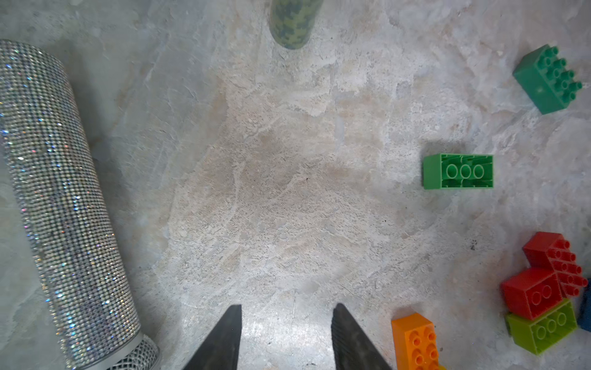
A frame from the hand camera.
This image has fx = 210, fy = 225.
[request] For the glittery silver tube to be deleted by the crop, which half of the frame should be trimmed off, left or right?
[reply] left
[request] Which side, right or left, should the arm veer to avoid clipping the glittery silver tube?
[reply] right
